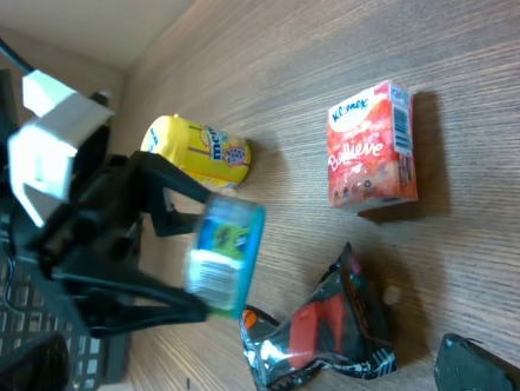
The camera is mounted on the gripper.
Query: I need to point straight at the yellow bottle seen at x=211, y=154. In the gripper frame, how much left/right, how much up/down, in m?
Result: 0.042 m to the left; 0.031 m down
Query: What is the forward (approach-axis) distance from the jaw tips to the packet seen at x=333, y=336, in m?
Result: approximately 0.119 m
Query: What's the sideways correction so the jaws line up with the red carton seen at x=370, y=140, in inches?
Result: 2.7 in to the right
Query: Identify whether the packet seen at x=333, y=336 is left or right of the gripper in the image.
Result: right
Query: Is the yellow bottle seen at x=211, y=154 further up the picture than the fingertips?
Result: yes
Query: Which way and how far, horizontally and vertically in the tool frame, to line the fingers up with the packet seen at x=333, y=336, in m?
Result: 0.052 m to the right; 0.105 m down
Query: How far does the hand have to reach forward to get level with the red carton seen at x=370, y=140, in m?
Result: approximately 0.154 m
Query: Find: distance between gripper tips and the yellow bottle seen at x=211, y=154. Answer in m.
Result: approximately 0.286 m
